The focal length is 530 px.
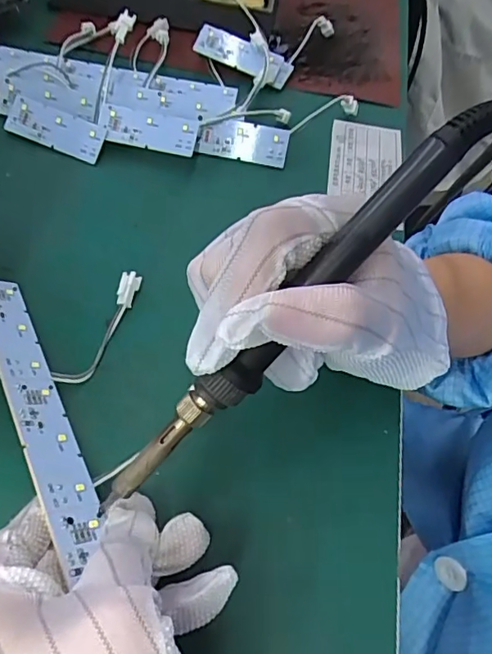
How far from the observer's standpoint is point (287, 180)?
36.5 cm

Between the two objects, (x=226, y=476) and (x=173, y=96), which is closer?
(x=226, y=476)

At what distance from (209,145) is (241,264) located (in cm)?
20.6

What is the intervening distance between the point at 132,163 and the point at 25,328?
137 millimetres

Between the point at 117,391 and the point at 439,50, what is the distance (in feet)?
2.931

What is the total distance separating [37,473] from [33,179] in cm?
20.0

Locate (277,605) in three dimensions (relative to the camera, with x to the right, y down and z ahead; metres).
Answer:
(0.013, 0.115, 0.220)

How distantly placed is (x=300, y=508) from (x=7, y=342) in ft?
0.516

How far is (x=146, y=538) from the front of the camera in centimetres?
20.6

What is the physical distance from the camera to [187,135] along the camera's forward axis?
338 millimetres

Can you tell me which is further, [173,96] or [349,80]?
[349,80]

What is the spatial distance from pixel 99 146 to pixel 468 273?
239 millimetres

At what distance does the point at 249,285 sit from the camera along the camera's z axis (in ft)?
0.575

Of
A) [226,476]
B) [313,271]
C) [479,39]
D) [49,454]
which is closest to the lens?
[313,271]

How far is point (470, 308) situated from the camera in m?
0.287

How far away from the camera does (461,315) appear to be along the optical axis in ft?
0.942

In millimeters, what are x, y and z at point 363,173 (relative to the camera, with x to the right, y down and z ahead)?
(81, -106, 364)

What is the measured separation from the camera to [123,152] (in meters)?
0.344

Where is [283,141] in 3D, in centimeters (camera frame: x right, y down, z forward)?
(2.5, -12.4, 35.3)

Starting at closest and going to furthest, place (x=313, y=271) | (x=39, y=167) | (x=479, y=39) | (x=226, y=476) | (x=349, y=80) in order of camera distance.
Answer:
(x=313, y=271), (x=226, y=476), (x=39, y=167), (x=349, y=80), (x=479, y=39)

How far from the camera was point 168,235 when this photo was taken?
1.081 ft

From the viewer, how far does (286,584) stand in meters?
0.225

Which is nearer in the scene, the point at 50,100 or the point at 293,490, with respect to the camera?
the point at 293,490
